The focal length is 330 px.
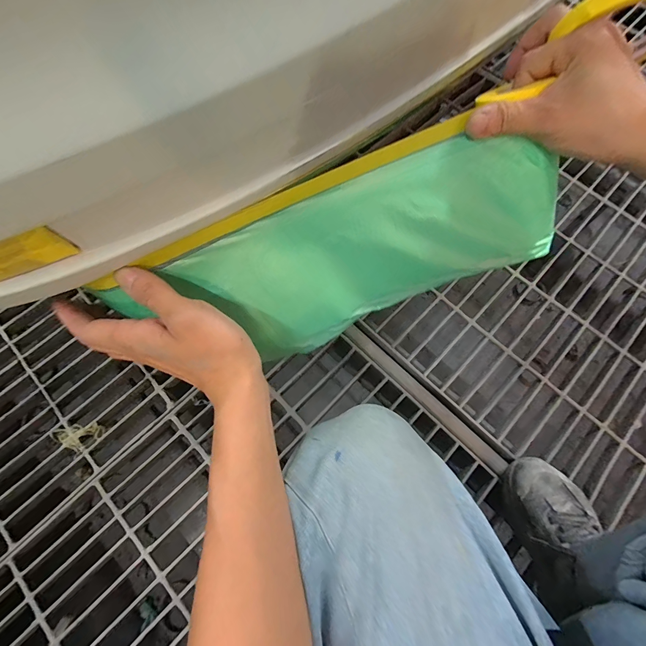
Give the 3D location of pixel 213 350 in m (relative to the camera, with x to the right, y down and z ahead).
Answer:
(-0.077, 0.019, 0.229)

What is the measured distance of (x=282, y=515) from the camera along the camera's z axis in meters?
0.239

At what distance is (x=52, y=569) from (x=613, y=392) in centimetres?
103.0

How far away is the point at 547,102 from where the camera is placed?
0.830ft

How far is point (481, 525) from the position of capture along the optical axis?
0.906ft

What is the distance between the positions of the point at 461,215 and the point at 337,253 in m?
0.127

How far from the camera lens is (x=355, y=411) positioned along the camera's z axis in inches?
12.33

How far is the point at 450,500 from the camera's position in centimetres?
27.6

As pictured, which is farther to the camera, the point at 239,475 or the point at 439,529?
the point at 439,529

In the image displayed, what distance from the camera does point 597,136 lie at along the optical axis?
24.9 centimetres

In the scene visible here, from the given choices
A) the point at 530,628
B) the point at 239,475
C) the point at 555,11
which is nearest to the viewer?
the point at 239,475

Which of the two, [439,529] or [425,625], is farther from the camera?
[439,529]

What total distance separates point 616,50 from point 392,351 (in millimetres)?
457

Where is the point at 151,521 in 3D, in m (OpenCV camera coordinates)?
(-0.401, 0.467, 0.764)

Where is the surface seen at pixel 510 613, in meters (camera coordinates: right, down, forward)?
(0.139, 0.216, 0.243)

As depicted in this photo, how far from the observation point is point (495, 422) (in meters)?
0.841

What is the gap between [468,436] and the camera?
22.08 inches

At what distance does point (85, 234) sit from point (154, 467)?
526mm

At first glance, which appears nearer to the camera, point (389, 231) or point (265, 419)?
point (265, 419)

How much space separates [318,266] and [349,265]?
1.19 inches

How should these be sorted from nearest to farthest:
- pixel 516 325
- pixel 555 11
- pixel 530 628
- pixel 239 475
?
1. pixel 239 475
2. pixel 530 628
3. pixel 555 11
4. pixel 516 325

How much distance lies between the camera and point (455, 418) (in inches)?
22.45

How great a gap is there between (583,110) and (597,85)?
17 millimetres
